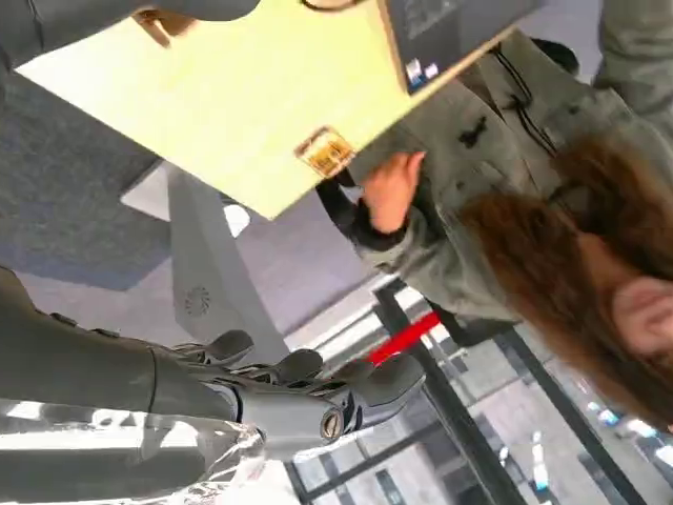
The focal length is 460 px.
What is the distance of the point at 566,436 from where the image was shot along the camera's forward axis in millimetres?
2930

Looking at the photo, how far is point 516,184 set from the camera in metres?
0.76

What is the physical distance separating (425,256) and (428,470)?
2913 millimetres

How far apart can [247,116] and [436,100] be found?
1.386 feet

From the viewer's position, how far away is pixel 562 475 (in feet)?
9.47

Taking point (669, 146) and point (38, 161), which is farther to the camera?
point (38, 161)

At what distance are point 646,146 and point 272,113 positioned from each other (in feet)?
1.94

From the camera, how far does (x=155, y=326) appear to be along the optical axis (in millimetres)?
2422

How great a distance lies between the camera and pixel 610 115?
766 mm

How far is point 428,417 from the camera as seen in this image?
10.941ft

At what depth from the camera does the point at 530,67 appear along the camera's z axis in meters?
0.84

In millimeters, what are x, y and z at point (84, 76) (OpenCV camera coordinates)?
(-216, -151, 372)

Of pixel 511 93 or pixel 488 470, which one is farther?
pixel 488 470

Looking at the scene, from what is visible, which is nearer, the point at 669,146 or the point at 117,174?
the point at 669,146

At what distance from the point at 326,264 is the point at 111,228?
1512 millimetres

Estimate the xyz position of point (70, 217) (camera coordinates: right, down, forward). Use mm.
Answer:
(-911, -121, 1485)

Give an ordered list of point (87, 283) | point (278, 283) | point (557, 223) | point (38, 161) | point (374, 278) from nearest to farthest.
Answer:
1. point (557, 223)
2. point (38, 161)
3. point (87, 283)
4. point (278, 283)
5. point (374, 278)

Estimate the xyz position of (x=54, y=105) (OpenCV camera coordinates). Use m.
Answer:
(-0.750, -0.390, 1.144)

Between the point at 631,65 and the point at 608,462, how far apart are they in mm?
2736

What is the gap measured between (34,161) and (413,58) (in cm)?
119.0

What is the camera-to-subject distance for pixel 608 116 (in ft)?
2.52

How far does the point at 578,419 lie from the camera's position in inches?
113.26

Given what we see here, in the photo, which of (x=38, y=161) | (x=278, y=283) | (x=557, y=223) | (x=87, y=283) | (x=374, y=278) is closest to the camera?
(x=557, y=223)
